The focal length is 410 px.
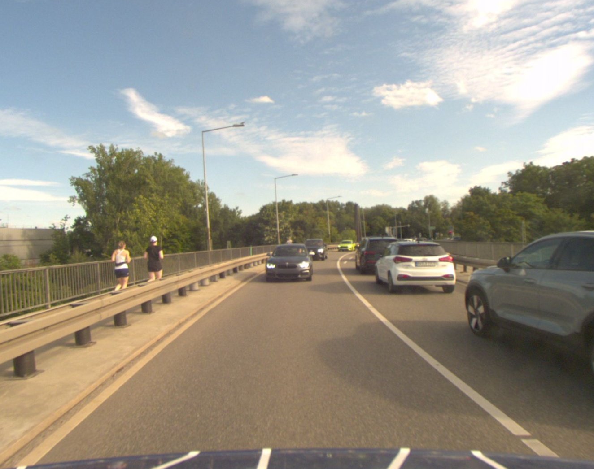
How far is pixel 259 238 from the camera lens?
70.5m

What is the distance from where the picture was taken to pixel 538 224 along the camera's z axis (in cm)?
7737

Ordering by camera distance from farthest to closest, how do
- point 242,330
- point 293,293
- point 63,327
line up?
point 293,293, point 242,330, point 63,327

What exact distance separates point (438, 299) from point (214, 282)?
768 centimetres

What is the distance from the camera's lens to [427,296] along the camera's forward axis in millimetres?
11799

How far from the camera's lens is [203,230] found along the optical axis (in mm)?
74561

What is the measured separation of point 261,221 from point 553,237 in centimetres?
4569

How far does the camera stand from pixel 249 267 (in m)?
22.3

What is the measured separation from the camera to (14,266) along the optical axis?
55089 mm

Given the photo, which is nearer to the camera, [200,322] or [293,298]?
[200,322]

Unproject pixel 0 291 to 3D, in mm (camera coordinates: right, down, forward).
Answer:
(-5901, 1118, 7596)

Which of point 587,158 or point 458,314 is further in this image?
point 587,158

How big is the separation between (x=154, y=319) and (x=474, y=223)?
2999 inches

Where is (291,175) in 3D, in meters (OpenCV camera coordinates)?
(-0.90, -6.51, 45.53)

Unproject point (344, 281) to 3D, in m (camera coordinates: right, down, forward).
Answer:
(1.76, 1.85, 16.13)

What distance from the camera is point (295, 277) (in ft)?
53.0

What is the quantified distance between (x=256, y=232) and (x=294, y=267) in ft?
175

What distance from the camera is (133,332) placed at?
702 centimetres

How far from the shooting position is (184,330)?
24.9 feet

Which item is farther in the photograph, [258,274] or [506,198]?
[506,198]

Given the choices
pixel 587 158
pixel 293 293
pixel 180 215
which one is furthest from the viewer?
pixel 587 158

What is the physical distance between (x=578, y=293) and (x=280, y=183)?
4372cm

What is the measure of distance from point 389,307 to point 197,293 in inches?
220
